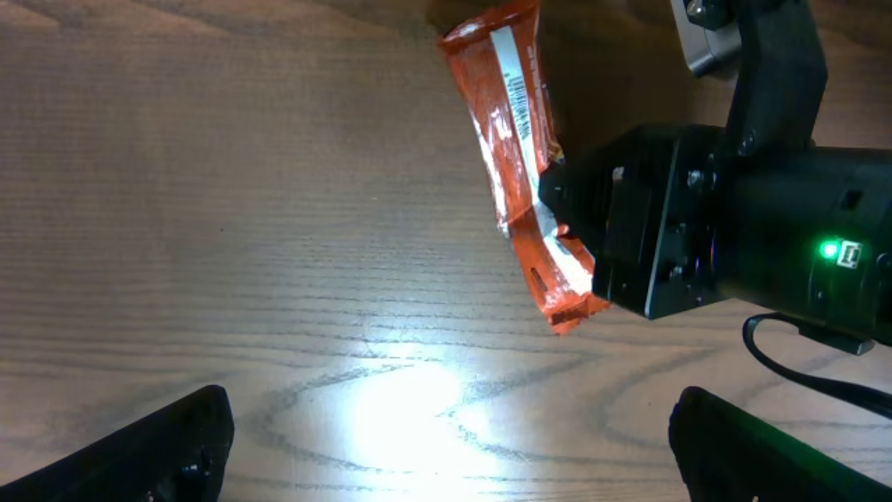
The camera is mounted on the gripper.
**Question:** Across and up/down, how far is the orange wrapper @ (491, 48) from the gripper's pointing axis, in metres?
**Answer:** 0.020 right / 0.065 up

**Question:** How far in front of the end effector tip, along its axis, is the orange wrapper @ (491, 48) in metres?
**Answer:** 0.164

